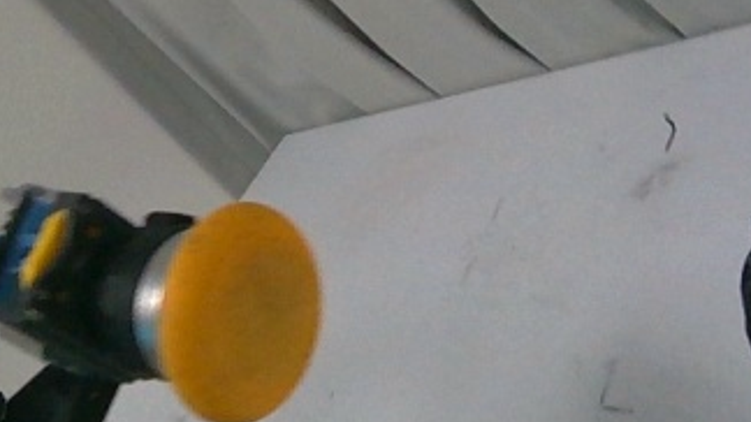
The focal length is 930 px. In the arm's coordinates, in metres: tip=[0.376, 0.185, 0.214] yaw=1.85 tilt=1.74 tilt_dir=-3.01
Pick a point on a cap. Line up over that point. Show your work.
Cap: at (239, 309)
Where the gripper would land: below the picture
Offset right in the picture ≈ -0.031 m
Offset up in the picture ≈ 0.055 m
Picture right, in the arm's axes = (cos(yaw), sin(yaw)) = (cos(1.85), sin(1.85)) = (-0.276, 0.961)
Picture up, in the arm's axes = (-sin(yaw), cos(yaw)) = (-0.961, -0.276)
Move = offset right × picture right + offset up × picture up = -0.031 × (-0.276, 0.961) + 0.055 × (-0.961, -0.276) = (-0.044, -0.045) m
Goal = tip + move = (0.376, 0.185) + (-0.044, -0.045) = (0.332, 0.140) m
Length of the move = √((-0.044)² + (-0.045)²) = 0.063 m
Lined up before moving (within 0.02 m)? 0.063 ≥ 0.02, so no
